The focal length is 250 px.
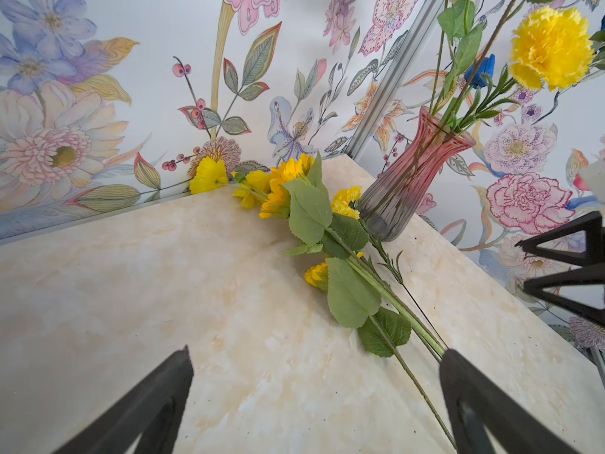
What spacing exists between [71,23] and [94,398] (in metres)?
0.26

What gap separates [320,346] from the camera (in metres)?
0.30

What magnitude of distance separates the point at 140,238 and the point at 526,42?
1.384ft

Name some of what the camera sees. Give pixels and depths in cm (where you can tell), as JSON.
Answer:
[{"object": "pink glass vase", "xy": [408, 181]}, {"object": "yellow pompom flower", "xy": [550, 47], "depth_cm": 20.2}]

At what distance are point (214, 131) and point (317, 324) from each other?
11.00 inches

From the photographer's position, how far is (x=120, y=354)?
22.4 cm

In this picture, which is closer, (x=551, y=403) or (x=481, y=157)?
(x=551, y=403)

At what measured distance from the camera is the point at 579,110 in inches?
18.21

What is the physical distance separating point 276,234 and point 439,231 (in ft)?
1.72

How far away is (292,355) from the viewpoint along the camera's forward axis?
0.28 metres

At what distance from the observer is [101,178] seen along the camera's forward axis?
29.3 centimetres

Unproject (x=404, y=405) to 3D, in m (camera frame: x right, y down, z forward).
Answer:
(0.118, 0.191, 0.289)

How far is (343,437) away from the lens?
0.806 feet

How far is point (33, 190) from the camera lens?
0.841ft

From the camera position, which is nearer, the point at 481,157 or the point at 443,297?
the point at 443,297

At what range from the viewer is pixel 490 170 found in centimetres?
58.2

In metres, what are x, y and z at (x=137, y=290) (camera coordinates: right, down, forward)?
(-0.162, 0.058, 0.263)

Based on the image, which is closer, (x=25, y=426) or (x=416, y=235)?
(x=25, y=426)
